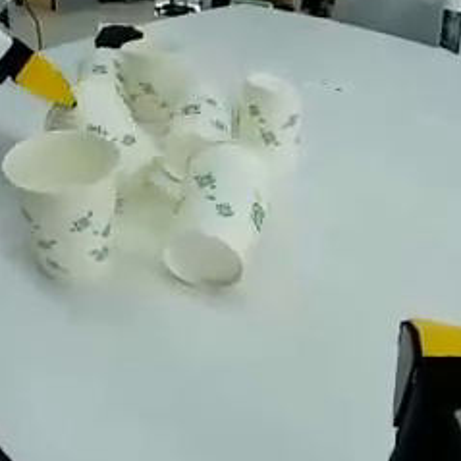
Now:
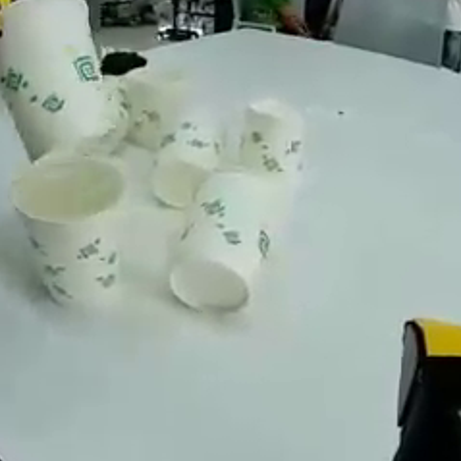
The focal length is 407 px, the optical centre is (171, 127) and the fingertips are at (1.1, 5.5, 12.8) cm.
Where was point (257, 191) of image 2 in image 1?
[251, 165]
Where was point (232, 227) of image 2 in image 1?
[224, 199]
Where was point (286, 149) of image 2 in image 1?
[283, 123]
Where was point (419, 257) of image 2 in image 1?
[414, 237]
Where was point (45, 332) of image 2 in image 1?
[37, 306]
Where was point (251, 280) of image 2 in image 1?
[245, 255]
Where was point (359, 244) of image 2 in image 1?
[355, 220]
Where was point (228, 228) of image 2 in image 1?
[220, 201]
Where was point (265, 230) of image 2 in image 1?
[259, 203]
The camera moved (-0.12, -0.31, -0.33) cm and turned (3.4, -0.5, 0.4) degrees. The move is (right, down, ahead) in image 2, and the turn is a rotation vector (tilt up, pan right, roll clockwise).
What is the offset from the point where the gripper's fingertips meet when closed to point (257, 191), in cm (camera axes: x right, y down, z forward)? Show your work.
Same point in image 1: (251, 165)
Lens distortion: small
With the camera's turn undone = (251, 165) rotated by (-3.4, 0.5, -0.4) degrees = (256, 189)
Parallax in y = 189 - 191 = -2 px, too small to triangulate
Depth by eye ≈ 28.0 cm
Right of the camera = (x - centre x) × depth / focal length = (257 - 171) × 28.0 / 407 = 5.9 cm
Down from the camera = (y - centre y) × depth / focal length = (191 - 127) × 28.0 / 407 = 4.4 cm
From the fingertips = (right, down, depth) - fingertips = (5.9, 4.4, 28.0) - (1.1, 5.5, 12.8) = (4.8, -1.1, 15.2) cm
Between the fingers? no
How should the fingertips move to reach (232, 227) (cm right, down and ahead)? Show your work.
Same point in image 1: (224, 199)
Lens distortion: small
With the camera's turn undone = (224, 199) rotated by (-3.4, 0.5, -0.4) degrees = (229, 224)
Parallax in x = 229 - 232 = -3 px, too small to triangulate
Depth by eye ≈ 25.1 cm
Right of the camera ≈ 3.9 cm
Down from the camera ≈ 6.3 cm
From the fingertips = (right, down, depth) - fingertips = (3.9, 6.3, 25.1) - (1.1, 5.5, 12.8) = (2.8, 0.8, 12.3) cm
Between the fingers? no
